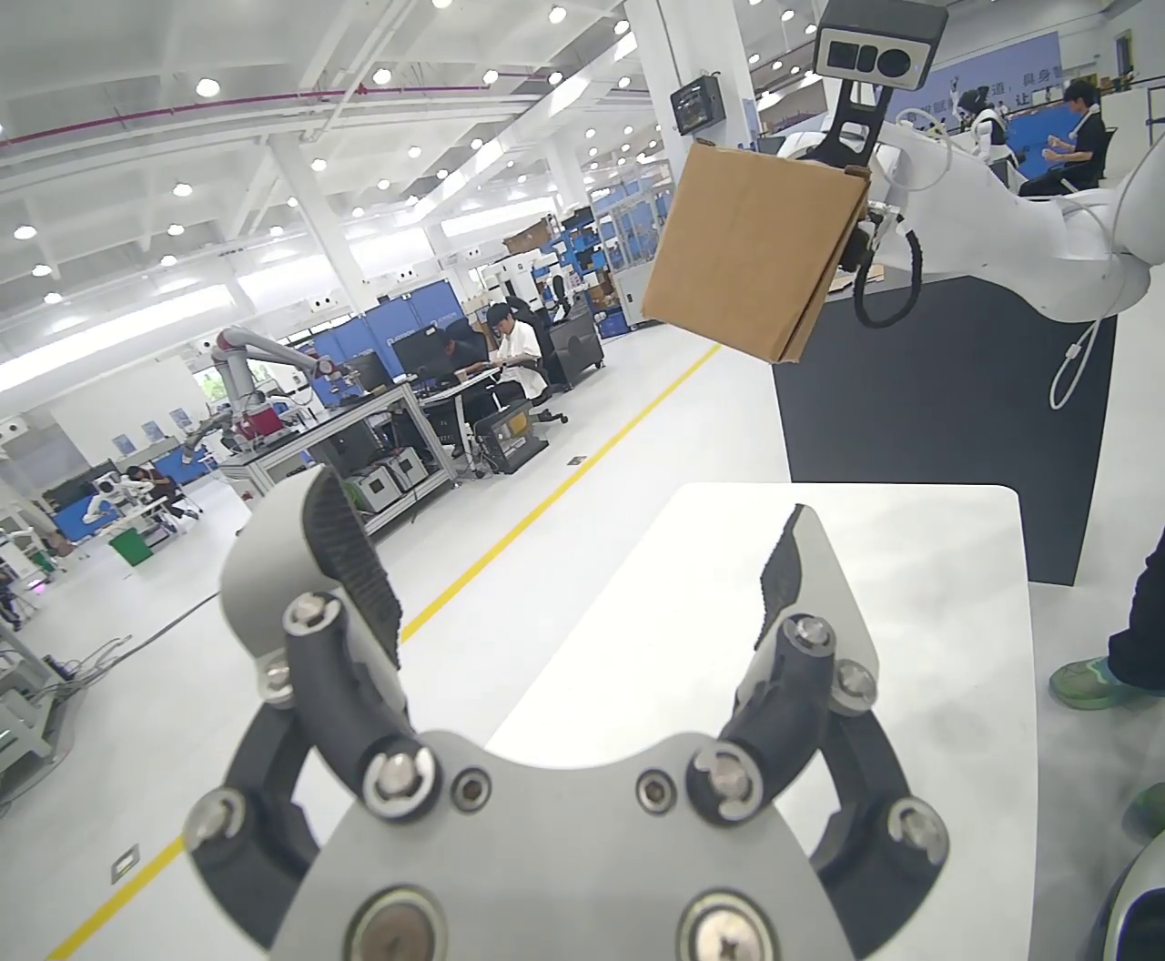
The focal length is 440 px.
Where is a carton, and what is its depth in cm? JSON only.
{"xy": [751, 249], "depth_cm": 19.1}
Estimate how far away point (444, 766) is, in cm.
6.0
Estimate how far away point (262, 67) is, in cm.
406.2
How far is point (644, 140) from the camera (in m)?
6.27
